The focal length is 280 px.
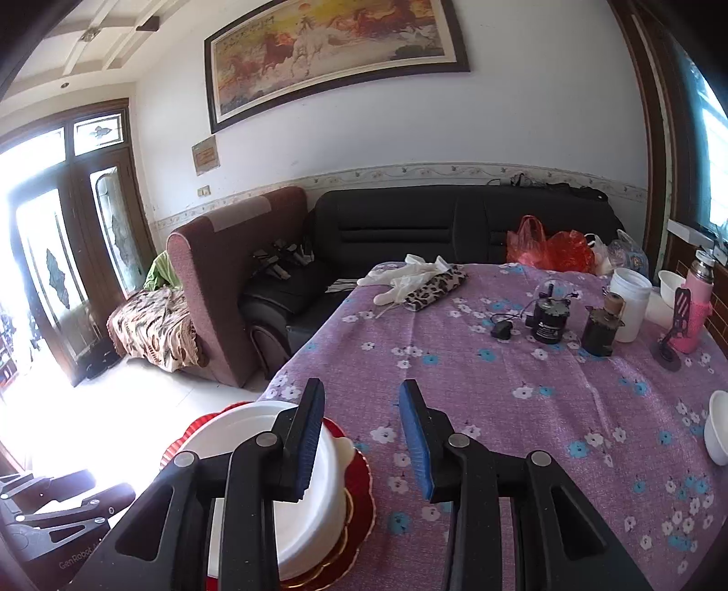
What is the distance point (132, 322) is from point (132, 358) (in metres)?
0.552

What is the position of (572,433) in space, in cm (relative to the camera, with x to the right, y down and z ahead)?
(24.0, 13.5, 22.5)

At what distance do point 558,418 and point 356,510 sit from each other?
0.245 metres

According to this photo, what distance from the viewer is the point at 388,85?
124.3 centimetres

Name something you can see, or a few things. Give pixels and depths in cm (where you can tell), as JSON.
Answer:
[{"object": "leopard pouch", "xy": [436, 286], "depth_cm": 52.3}, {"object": "pink bottle", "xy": [694, 308]}, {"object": "white cup", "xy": [629, 304]}, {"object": "purple floral cloth", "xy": [523, 409], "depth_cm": 27.6}]

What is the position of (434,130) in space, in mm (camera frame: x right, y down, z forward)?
(438, -1065, 1330)

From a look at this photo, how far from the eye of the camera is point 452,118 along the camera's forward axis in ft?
4.113

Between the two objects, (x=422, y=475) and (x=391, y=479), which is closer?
(x=422, y=475)

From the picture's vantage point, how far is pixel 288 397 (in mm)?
336

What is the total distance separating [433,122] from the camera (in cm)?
130.3

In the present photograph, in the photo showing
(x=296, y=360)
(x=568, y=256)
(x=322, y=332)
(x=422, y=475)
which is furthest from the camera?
(x=568, y=256)

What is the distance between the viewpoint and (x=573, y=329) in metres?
0.377

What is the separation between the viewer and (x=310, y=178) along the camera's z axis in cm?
172.7

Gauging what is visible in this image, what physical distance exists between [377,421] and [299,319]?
999mm

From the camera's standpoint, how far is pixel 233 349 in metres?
1.337

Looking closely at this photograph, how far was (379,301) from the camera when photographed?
20.56 inches

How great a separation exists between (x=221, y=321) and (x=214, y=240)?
0.389 meters

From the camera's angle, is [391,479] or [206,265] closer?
[391,479]
